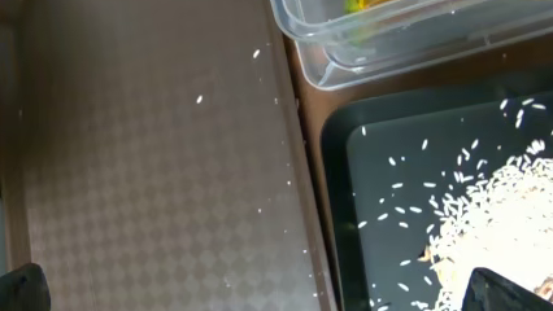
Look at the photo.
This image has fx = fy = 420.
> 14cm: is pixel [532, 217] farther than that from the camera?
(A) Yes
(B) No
(A) Yes
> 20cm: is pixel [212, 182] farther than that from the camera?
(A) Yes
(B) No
(A) Yes
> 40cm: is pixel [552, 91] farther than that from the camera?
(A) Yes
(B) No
(B) No
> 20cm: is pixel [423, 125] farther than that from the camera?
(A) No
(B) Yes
(B) Yes
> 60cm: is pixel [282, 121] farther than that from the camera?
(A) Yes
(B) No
(B) No
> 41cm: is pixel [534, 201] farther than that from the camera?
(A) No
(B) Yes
(A) No
